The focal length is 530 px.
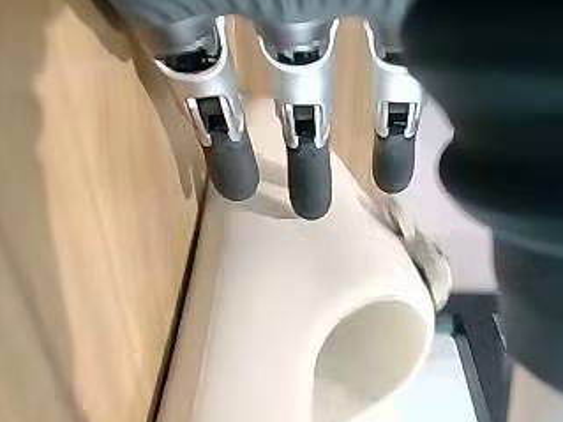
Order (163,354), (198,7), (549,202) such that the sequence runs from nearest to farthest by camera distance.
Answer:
(549,202) → (198,7) → (163,354)

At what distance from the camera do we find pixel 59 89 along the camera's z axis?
0.249 ft

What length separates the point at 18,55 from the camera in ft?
0.22

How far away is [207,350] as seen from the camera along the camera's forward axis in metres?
0.11

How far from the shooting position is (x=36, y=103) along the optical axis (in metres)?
0.07

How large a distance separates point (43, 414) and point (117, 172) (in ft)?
0.14

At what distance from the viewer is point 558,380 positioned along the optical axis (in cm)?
6.2

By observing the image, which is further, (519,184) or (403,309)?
(403,309)

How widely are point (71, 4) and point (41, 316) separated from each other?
0.141 ft

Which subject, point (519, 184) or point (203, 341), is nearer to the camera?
point (519, 184)

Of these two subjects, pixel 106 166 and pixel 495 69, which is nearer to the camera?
pixel 495 69

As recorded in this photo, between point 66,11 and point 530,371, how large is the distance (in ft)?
0.26

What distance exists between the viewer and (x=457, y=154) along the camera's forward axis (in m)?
0.06

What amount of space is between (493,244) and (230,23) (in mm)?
141

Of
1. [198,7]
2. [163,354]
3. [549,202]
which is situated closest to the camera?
[549,202]

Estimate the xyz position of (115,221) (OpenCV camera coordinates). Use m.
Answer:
(-0.027, 0.002, 0.092)

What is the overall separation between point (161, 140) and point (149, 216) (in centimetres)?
2.0

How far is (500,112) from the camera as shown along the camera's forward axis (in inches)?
2.18

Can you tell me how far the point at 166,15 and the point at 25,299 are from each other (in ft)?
0.15

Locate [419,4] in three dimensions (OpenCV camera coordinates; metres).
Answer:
(0.016, -0.024, 0.065)

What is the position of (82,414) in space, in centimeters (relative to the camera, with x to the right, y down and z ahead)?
(-2.9, 3.0, 7.6)

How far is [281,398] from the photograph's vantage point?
108mm

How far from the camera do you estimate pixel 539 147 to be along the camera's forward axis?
0.174 feet
